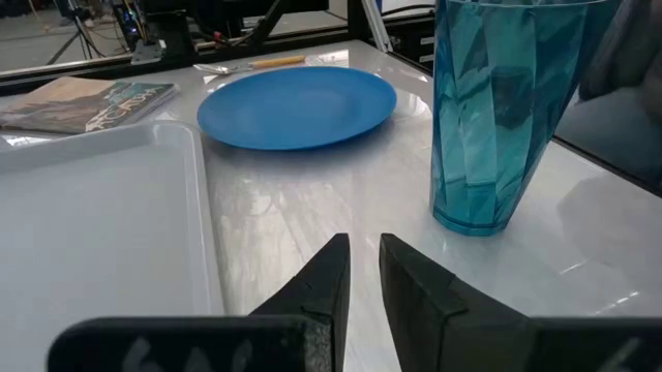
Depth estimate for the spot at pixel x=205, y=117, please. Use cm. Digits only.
42.7
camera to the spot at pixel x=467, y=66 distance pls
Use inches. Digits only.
7.4
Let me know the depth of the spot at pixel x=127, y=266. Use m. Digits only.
0.267
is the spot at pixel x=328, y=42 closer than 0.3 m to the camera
no
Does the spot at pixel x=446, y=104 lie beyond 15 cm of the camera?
yes
